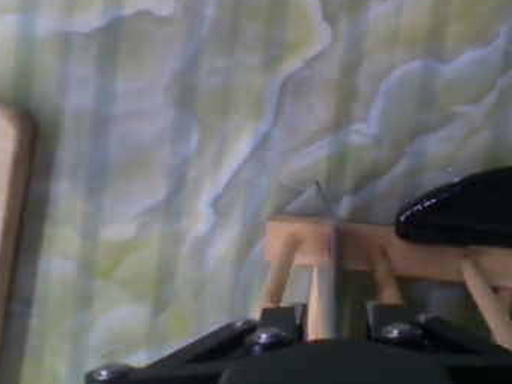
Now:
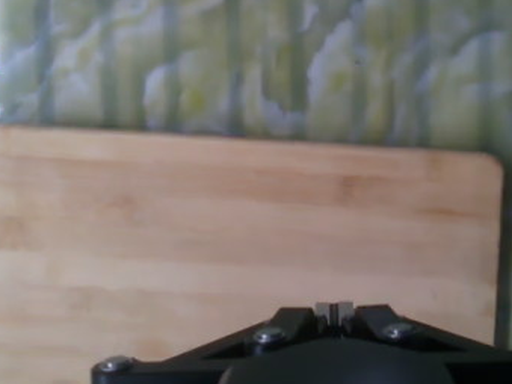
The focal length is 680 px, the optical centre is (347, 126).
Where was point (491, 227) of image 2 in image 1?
out of view
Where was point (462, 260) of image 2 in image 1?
out of view
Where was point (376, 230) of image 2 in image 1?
out of view
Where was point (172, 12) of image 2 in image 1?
out of view
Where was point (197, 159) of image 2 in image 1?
out of view
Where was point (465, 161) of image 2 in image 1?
out of view
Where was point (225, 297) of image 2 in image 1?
out of view
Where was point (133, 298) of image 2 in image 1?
out of view
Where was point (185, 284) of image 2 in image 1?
out of view
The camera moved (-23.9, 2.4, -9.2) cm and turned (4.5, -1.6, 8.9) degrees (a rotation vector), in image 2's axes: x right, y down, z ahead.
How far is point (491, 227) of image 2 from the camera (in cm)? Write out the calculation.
Same point in image 1: out of view, so can't triangulate
Depth by eye: about 42.1 cm
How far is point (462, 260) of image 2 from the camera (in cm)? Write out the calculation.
Same point in image 1: out of view, so can't triangulate
Depth by eye: about 42.2 cm
